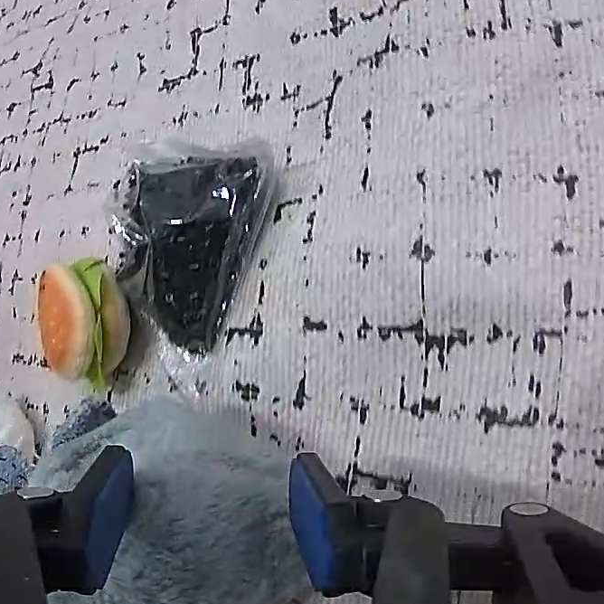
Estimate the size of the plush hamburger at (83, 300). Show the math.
Real size ≈ 4.6 cm
Endpoints: (83, 259), (83, 377)
Apparent size = 377 - 259 = 118 px
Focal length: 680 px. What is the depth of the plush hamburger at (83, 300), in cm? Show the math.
Distance from the camera = focal length * real size / apparent size = 680 * 4.6 / 118 = 26.5 cm
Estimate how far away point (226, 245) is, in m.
0.226
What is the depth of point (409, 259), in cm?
18.7
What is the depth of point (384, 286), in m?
0.192
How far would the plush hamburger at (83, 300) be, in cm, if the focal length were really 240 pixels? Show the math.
Distance from the camera = focal length * real size / apparent size = 240 * 4.6 / 118 = 9.4 cm
